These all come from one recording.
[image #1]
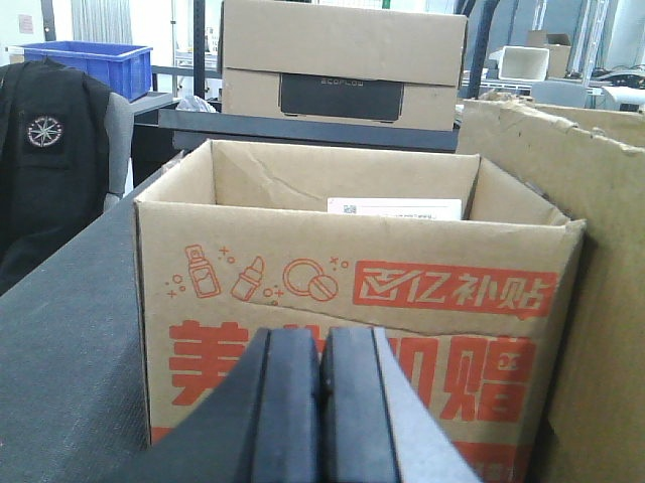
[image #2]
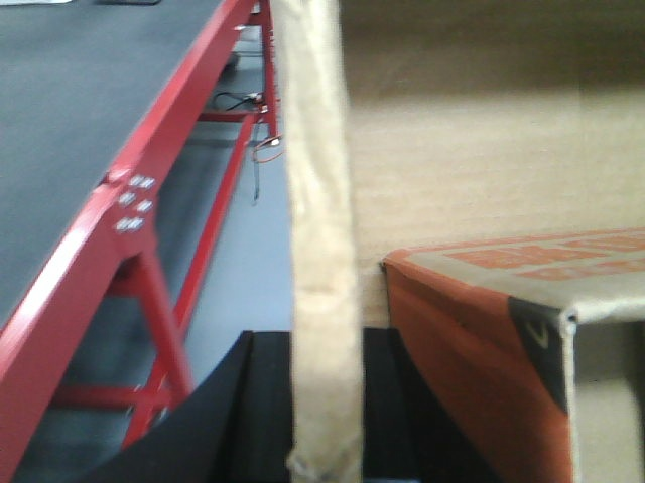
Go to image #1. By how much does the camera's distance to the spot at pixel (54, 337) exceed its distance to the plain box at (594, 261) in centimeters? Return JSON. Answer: {"result_cm": 17.1}
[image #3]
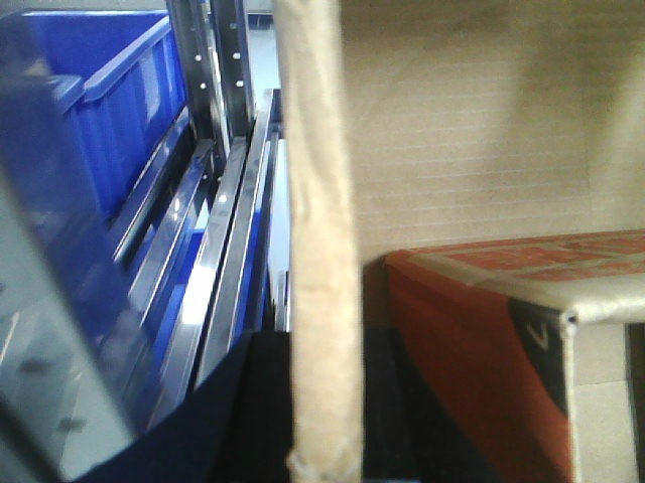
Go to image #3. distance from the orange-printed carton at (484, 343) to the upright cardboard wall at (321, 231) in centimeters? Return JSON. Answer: {"result_cm": 10.8}
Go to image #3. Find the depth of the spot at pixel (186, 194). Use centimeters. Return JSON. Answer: {"result_cm": 74.0}
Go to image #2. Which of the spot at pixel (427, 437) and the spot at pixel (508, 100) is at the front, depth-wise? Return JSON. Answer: {"result": "spot at pixel (427, 437)"}
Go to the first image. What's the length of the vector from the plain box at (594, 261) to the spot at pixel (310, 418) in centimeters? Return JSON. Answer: {"result_cm": 18.9}
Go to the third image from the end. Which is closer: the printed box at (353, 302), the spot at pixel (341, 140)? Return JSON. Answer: {"result": "printed box at (353, 302)"}
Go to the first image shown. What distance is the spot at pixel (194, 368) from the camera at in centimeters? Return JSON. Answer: {"result_cm": 24.5}
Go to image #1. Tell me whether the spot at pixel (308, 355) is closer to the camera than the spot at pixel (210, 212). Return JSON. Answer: {"result": true}
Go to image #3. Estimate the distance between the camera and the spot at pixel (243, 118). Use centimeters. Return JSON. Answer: {"result_cm": 84.2}
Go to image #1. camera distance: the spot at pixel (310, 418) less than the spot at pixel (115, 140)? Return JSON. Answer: {"result": true}
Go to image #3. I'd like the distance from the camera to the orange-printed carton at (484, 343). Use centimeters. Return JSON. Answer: {"result_cm": 16.0}
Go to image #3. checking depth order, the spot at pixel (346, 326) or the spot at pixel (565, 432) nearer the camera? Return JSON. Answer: {"result": "spot at pixel (346, 326)"}
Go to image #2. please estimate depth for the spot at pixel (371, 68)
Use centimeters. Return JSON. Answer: {"result_cm": 25.1}
